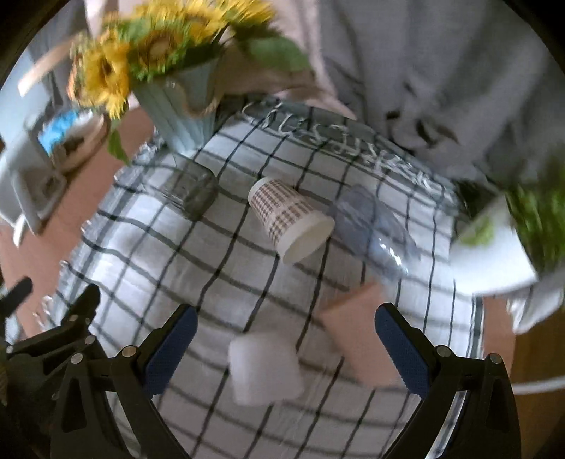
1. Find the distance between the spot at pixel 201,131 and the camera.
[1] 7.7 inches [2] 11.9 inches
[2] 11.9 inches
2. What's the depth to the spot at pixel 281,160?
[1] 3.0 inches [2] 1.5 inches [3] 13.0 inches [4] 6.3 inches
[3] 13.0 inches
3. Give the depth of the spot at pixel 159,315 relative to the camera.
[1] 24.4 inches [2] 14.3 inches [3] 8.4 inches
[3] 8.4 inches
